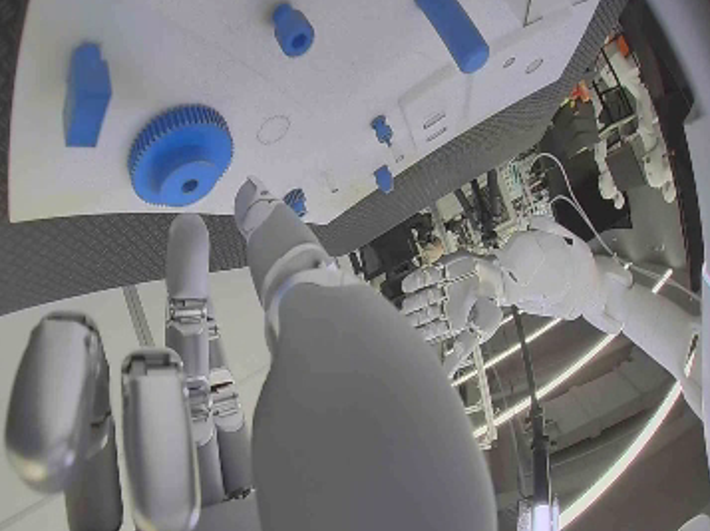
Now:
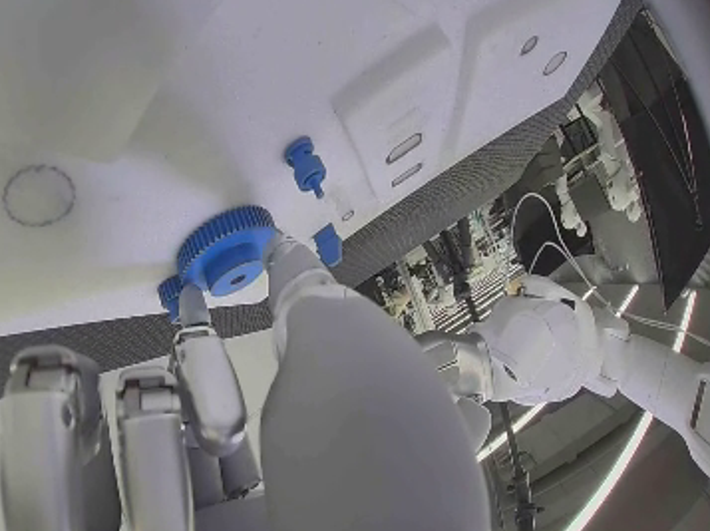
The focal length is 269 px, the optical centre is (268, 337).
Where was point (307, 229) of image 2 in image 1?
[371, 168]
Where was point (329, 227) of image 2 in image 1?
[384, 167]
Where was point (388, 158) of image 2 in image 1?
[424, 125]
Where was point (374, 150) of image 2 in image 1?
[417, 121]
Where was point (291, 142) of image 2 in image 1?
[375, 118]
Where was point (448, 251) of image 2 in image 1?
[478, 200]
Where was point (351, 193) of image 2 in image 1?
[401, 145]
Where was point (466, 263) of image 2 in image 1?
[493, 212]
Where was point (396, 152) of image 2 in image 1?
[429, 122]
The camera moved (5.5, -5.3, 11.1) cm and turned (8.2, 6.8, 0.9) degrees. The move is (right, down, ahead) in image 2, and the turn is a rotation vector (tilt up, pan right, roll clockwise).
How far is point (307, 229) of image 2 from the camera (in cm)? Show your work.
In image 1: (371, 168)
Lens distortion: too large to triangulate
Estimated depth: about 20.0 cm
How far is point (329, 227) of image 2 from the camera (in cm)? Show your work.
In image 1: (384, 167)
Lens distortion: too large to triangulate
Estimated depth: about 20.9 cm
